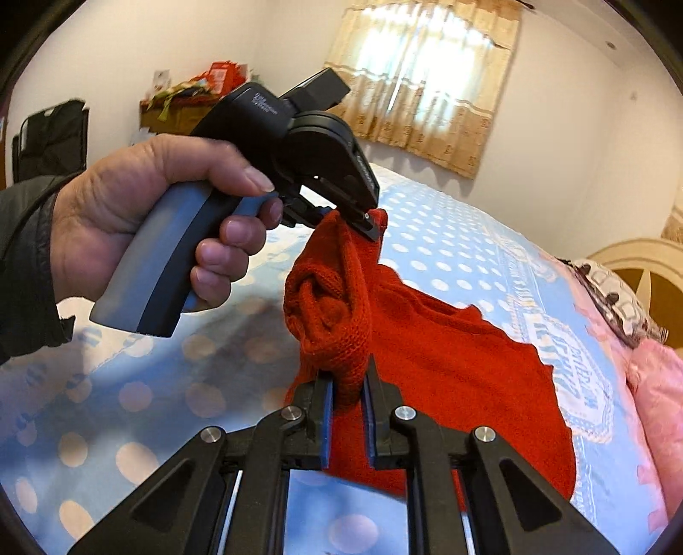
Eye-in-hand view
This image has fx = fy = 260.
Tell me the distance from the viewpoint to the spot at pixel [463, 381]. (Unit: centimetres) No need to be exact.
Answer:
roughly 23 cm
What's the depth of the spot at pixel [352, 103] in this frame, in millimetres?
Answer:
roughly 1708 mm
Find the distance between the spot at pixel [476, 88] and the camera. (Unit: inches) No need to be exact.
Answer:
roughly 52 in
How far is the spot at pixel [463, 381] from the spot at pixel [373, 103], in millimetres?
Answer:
roughly 2140 mm
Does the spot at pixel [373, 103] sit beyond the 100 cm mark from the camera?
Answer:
yes
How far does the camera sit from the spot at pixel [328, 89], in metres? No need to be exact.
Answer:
roughly 0.14 m
